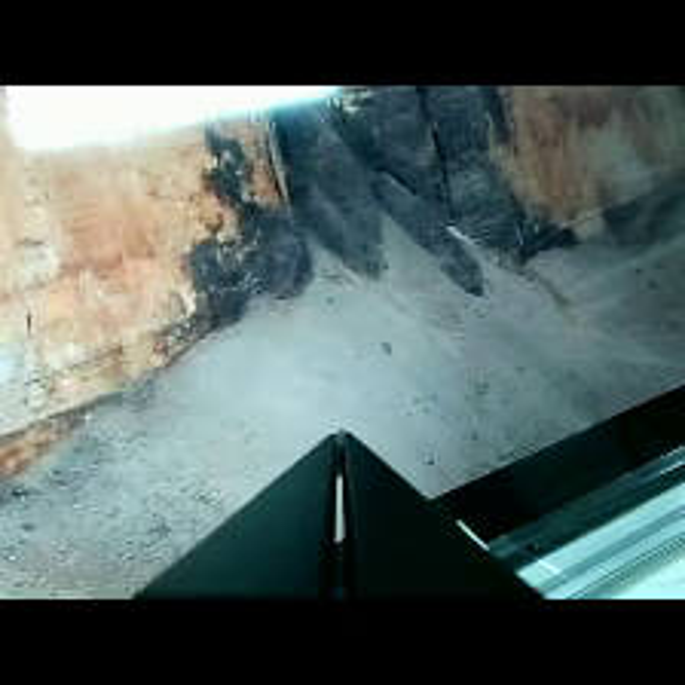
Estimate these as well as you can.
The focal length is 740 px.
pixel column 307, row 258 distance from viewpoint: 41 centimeters
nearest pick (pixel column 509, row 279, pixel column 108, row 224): pixel column 108, row 224
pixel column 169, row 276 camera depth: 38 centimeters
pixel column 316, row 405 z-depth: 41 centimeters
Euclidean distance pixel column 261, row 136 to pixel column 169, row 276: 9 centimeters
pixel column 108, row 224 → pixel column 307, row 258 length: 11 centimeters
